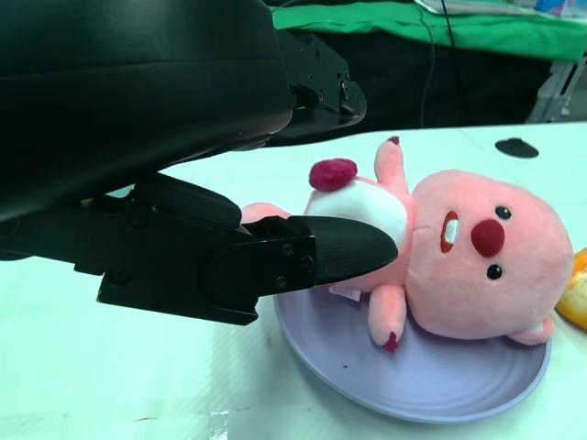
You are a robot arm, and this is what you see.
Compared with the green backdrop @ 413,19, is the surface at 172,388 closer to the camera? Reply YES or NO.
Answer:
YES
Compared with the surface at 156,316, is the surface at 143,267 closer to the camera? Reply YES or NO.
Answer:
YES
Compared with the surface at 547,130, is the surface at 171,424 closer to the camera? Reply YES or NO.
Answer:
YES
